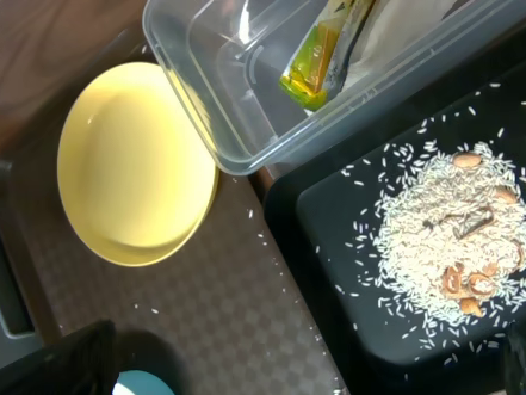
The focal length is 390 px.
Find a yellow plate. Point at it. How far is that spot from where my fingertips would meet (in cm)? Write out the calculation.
Where the fingertips would meet: at (304, 355), depth ≈ 9.5 cm
Yellow plate: at (137, 172), depth ≈ 37.1 cm
Ahead = object depth - fingertip depth = 37.1 - 9.5 = 27.6 cm
Right of the fingertips ≈ -16.1 cm
Down from the fingertips ≈ -7.4 cm
Distance = √(ahead² + right² + down²) = √(27.6² + (-16.1)² + (-7.4)²) = 32.8 cm
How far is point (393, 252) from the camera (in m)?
0.288
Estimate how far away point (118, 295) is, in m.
0.386
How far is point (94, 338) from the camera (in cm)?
8.5
